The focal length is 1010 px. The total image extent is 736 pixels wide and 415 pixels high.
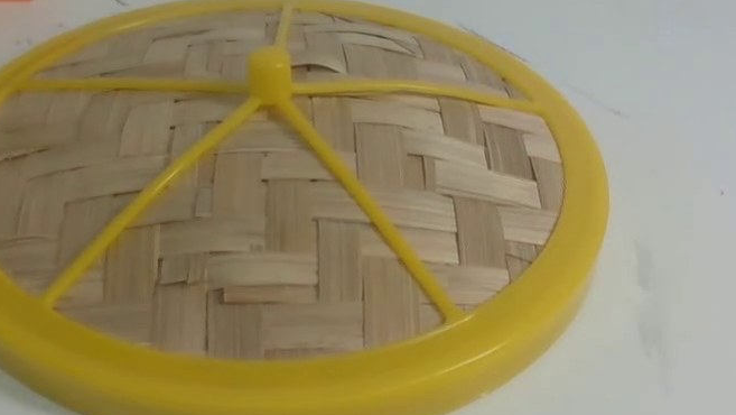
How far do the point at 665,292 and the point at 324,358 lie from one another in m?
0.12

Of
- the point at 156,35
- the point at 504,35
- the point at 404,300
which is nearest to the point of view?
the point at 404,300

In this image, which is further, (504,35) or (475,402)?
(504,35)

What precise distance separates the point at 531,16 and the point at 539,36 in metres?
0.02

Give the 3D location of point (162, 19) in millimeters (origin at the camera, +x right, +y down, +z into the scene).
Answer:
(-81, -74, 406)

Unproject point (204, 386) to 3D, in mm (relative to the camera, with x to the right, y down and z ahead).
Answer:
(-43, 47, 264)

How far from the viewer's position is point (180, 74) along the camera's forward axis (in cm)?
34.9

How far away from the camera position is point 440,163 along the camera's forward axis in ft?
1.05

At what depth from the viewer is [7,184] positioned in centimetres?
31.5

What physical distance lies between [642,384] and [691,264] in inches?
2.28

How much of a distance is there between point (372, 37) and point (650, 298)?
0.14 m

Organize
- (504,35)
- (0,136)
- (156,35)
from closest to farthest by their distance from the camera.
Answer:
(0,136) → (156,35) → (504,35)

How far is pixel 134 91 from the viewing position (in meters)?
0.34

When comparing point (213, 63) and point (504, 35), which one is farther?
point (504, 35)

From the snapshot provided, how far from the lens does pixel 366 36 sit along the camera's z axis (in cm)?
37.9

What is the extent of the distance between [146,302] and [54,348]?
28 mm

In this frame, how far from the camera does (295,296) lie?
0.28m

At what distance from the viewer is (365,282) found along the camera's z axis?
28.6 centimetres

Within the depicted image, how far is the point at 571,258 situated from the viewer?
0.30 m

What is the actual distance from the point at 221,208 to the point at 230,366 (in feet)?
0.17

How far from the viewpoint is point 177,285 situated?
28.2 cm

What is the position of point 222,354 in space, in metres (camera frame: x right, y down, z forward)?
(-0.039, 0.040, 0.269)

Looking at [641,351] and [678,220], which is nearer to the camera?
[641,351]
